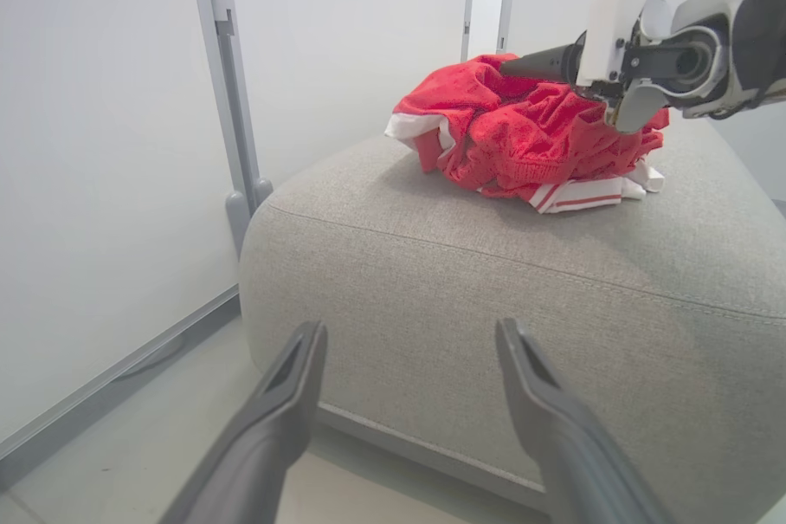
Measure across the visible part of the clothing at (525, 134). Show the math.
Actual span ≈ 23.9 cm
Edges: (410, 93), (658, 183)
Span in pixels = √((658 - 410)² + (183 - 93)²) = 264 px
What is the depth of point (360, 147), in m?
0.537
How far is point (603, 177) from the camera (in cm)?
35.4
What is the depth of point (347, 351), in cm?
42.3
